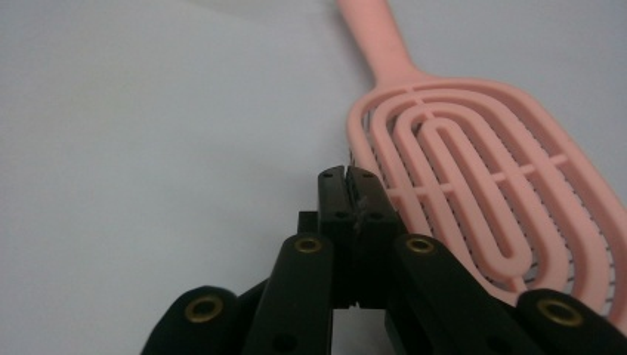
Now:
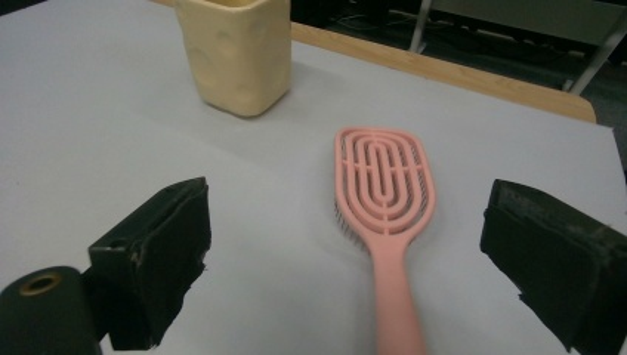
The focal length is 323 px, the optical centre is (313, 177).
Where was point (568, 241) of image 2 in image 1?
on the gripper
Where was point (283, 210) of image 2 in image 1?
[286, 68]
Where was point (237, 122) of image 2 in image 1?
out of view
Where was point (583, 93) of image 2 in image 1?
out of view
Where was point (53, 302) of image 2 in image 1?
on the gripper
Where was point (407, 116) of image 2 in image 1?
out of view
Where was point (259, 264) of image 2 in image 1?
[257, 129]
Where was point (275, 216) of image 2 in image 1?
[277, 75]
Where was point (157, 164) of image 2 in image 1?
[115, 24]
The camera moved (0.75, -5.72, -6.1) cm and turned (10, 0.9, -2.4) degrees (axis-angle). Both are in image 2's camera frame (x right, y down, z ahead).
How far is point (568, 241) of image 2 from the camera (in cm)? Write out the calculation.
Same point in image 1: it moves with the camera, so can't triangulate
Depth by eye ≈ 6.4 cm
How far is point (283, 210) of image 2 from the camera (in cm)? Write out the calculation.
Same point in image 1: (286, 68)
Lens distortion: small
With the camera's turn undone = (286, 68) rotated by (-10, -0.9, 2.4) degrees = (285, 127)
Shift in y = 127 - 210 = -83 px
Pixels from centre = 127 - 177 = -50 px
Depth = (focal length × move down - pixels from centre × move ahead) / shift = (323 × (-5.72) - (-50) × (-6.1)) / (-83) = (-1847.56 - 305) / (-83) = -2152.56 / (-83) = 25.9 cm
